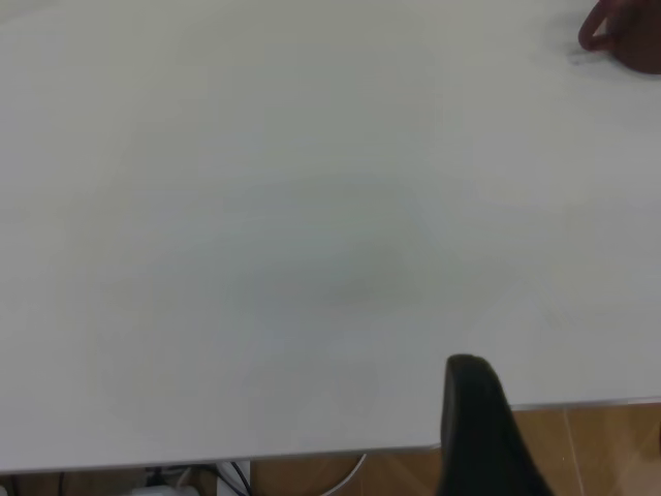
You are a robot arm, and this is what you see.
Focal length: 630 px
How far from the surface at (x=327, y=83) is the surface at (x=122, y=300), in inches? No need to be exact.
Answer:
I'd say 11 inches.
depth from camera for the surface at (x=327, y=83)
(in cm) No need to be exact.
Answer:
I'd estimate 59 centimetres.
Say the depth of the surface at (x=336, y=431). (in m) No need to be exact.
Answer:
Maybe 0.45 metres.
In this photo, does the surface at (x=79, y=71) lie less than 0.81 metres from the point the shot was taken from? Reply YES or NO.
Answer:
YES
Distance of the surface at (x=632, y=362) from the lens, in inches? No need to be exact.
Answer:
Roughly 18 inches from the viewpoint.
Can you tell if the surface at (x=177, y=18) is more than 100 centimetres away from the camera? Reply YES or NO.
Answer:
NO
